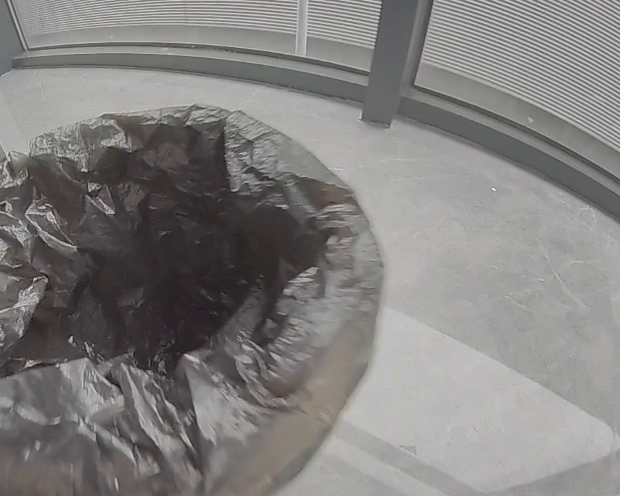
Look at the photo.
Input: Of pixel (108, 49) and pixel (413, 133), which is a longer way from the camera?
Output: pixel (108, 49)
Input: Estimate the camera's range to pixel (465, 92). Answer in m. Leave out the unit.
Output: 0.801
Input: Checking: how far is pixel (394, 136) from my camera right now? Answer in m. Leave out the unit.
Output: 0.754
Input: how far away is pixel (362, 186) from the camera in this shot
Answer in m. Leave out the unit.
Output: 0.606
Input: In this picture, how far from the camera is pixel (395, 165)? Answer in m. Leave out the unit.
Output: 0.666
Input: In the actual world, pixel (395, 165) is how far from pixel (465, 92)? Answer in m. Leave out the unit.
Output: 0.319
Input: Depth to pixel (24, 248), please. Answer in m. Leave out the unit.
Output: 0.145
Input: If I drew a straight line from pixel (362, 186) to pixel (413, 133), how long would it be? Answer in m. Leave out the unit.
Output: 0.258
